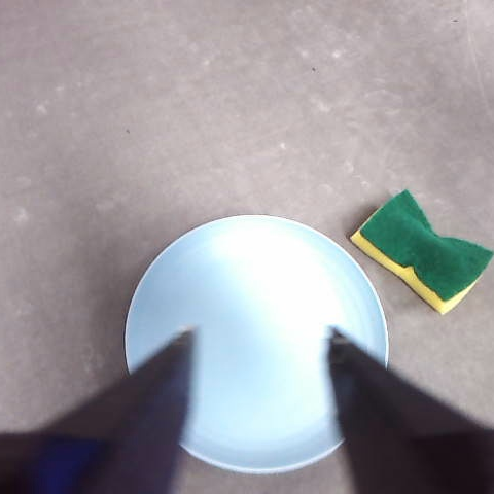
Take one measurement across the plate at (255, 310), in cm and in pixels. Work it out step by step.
Real span ≈ 20.3 cm
Edges: (188, 452), (316, 231)
Span in pixels = √((316 − 188)² + (452 − 231)²) = 255 px
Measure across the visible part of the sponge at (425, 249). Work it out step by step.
Real span ≈ 10.3 cm
Edges: (376, 210), (472, 287)
Span in pixels = √((472 − 376)² + (287 − 210)²) = 123 px
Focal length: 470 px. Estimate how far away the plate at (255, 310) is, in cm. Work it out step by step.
Distance = focal length × real span / span in pixels = 470 × 20.3 / 255 = 37.4 cm
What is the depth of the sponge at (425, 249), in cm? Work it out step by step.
Distance = focal length × real span / span in pixels = 470 × 10.3 / 123 = 39.4 cm
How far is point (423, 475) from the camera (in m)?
0.073
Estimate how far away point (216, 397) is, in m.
0.354
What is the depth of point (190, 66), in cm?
53.5
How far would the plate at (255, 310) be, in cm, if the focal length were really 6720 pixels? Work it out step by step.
Distance = focal length × real span / span in pixels = 6720 × 20.3 / 255 = 535.0 cm
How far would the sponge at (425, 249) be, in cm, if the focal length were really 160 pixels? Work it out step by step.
Distance = focal length × real span / span in pixels = 160 × 10.3 / 123 = 13.4 cm
